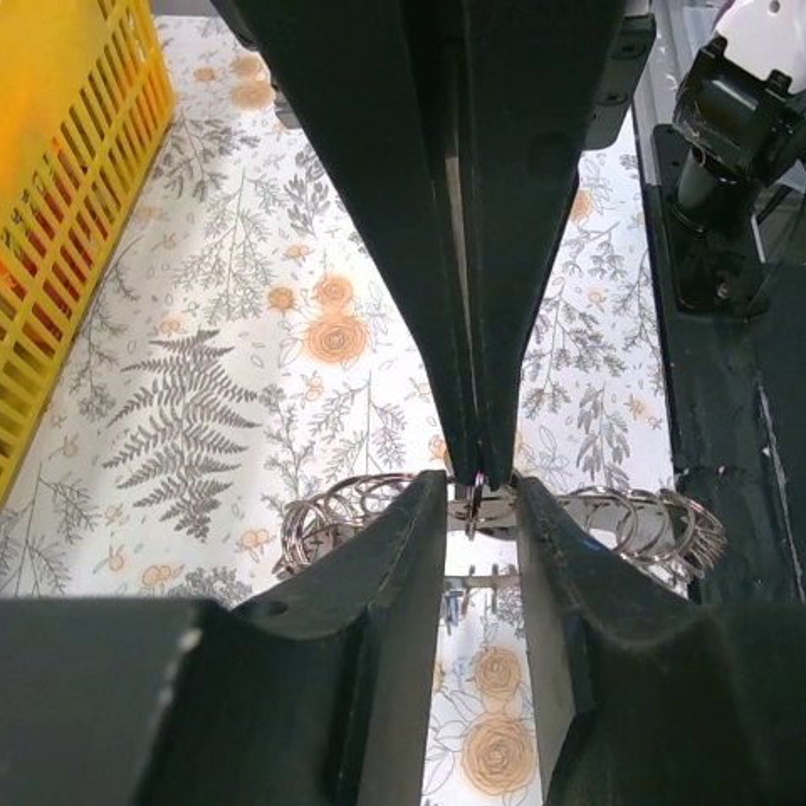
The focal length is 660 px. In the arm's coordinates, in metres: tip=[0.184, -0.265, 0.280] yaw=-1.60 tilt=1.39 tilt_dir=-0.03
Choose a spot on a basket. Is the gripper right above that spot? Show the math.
Basket: pixel (68, 99)
Where the gripper would land: (479, 488)
Gap right in the image ≈ -0.264 m
Gap up in the image ≈ 0.315 m
Image right, in the arm's axes = (cos(yaw), sin(yaw)) = (cos(-1.60), sin(-1.60)) = (-0.029, -1.000)
Image up, in the arm's axes = (-sin(yaw), cos(yaw)) = (1.000, -0.029)
Move = gap right × image right + gap up × image up = -0.264 × (-0.029, -1.000) + 0.315 × (1.000, -0.029) = (0.323, 0.255) m
New position = tip + move = (0.184, -0.265) + (0.323, 0.255) = (0.507, -0.010) m
Distance to move = √(0.323² + 0.255²) = 0.412 m
Lined up (within 0.02 m)? 0.412 ≥ 0.02, so no
